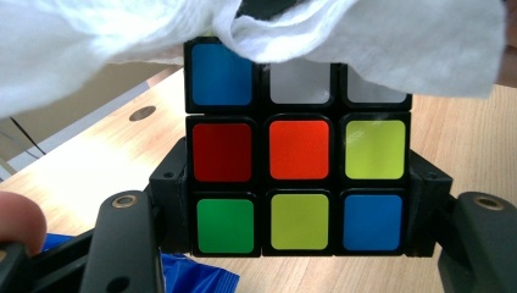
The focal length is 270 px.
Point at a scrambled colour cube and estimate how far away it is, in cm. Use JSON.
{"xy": [299, 149], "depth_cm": 7.4}
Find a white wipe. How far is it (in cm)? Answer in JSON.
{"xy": [367, 42], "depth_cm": 6.4}
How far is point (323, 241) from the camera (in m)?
0.077
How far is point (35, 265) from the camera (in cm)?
6.2
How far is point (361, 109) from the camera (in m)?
0.072
